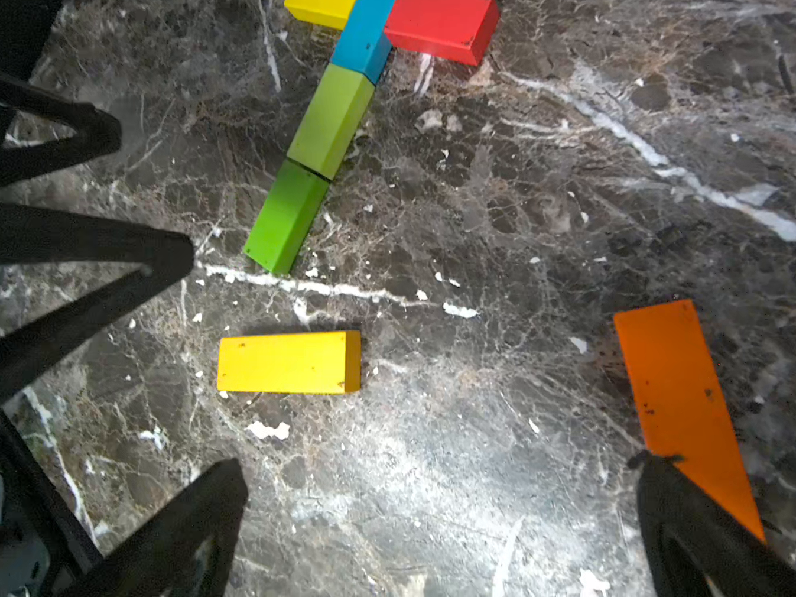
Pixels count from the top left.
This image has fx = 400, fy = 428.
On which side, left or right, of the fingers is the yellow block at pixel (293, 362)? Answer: left
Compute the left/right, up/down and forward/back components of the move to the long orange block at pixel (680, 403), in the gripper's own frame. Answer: Measured from the fingertips in gripper coordinates, the long orange block at pixel (680, 403) lies 3.6 inches to the right, 1.0 inches down and 1.9 inches forward.
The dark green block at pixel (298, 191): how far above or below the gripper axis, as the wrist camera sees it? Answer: The dark green block at pixel (298, 191) is 0.4 inches up.
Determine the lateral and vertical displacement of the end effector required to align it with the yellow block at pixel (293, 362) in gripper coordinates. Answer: Aligning the claw with the yellow block at pixel (293, 362) in the gripper's frame takes 3.0 inches to the left and 2.3 inches down.
